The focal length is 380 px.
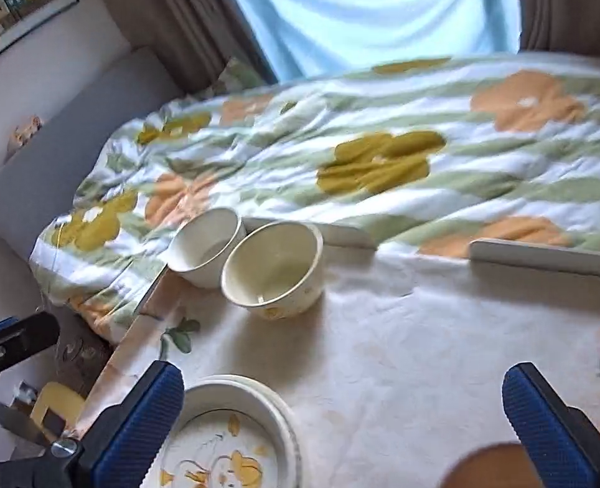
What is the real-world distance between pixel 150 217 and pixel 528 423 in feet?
3.550

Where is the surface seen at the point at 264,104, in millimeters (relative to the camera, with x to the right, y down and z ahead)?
(-124, -465, 1221)

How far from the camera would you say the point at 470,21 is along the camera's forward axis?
3.670 ft

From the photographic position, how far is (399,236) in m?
0.651

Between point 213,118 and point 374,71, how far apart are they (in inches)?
23.14

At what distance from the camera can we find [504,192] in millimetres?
630

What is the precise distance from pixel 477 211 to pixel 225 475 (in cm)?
56.8

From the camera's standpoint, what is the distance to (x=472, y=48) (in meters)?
1.188

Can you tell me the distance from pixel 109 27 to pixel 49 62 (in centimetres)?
35.6

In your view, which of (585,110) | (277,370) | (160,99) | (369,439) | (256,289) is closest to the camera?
(369,439)

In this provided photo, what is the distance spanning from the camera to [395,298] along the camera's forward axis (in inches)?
14.27

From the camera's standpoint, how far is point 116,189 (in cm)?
113.6

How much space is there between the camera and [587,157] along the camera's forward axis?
595mm

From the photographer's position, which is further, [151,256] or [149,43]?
[149,43]

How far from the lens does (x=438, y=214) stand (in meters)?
0.645

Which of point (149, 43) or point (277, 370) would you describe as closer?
point (277, 370)

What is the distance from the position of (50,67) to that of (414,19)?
4.735ft

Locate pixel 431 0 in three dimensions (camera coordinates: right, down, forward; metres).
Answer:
(0.448, -0.887, 1.124)

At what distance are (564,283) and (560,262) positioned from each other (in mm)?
20

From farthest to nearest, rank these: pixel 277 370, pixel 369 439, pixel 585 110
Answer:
1. pixel 585 110
2. pixel 277 370
3. pixel 369 439

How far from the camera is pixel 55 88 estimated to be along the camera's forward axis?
1231 mm

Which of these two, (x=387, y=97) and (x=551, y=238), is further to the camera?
(x=387, y=97)

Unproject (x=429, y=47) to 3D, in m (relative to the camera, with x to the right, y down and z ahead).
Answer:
(0.470, -0.755, 1.259)
